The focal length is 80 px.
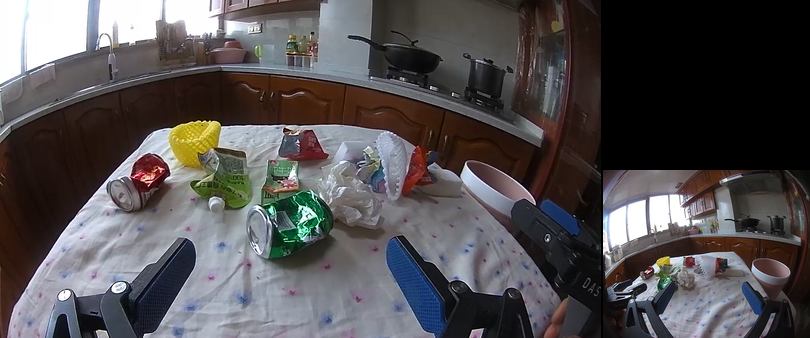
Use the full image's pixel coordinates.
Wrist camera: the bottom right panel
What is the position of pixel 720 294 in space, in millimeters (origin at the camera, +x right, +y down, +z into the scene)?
(39, 113, 232)

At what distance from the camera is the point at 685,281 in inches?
10.79

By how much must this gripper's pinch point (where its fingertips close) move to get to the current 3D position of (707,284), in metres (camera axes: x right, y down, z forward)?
(-0.003, 0.061, 0.161)

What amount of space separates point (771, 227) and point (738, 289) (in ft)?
3.241

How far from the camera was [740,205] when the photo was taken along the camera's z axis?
1.128 metres

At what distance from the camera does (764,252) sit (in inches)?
26.95

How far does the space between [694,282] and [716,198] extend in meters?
1.497

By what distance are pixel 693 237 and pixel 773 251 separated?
1397 mm

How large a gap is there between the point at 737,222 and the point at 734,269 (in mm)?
1115

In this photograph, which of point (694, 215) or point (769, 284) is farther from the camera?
point (694, 215)

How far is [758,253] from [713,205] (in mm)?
1115

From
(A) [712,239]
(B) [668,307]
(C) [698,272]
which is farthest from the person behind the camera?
(A) [712,239]

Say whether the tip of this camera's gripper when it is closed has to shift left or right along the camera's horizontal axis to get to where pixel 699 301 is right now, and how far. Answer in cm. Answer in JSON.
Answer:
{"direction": "left", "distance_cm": 2.8}

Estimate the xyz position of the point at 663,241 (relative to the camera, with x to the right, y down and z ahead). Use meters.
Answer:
(-1.060, -0.415, 1.644)

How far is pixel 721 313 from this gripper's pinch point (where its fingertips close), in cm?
11.2

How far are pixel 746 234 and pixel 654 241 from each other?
1.875 metres

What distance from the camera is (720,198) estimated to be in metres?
1.111

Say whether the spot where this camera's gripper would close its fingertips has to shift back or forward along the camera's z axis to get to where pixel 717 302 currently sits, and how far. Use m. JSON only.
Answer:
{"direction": "forward", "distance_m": 0.074}

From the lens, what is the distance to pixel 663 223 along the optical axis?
5.737ft

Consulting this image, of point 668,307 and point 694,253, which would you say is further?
point 694,253

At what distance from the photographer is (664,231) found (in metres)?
1.658

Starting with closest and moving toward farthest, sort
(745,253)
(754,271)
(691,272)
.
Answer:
(754,271), (691,272), (745,253)

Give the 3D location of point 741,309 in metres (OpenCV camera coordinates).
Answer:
(0.086, 0.132, 0.162)

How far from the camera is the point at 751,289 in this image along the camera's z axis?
8.1cm

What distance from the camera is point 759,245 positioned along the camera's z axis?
704 mm

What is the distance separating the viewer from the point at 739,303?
184 mm

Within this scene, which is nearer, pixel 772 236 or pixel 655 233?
pixel 772 236
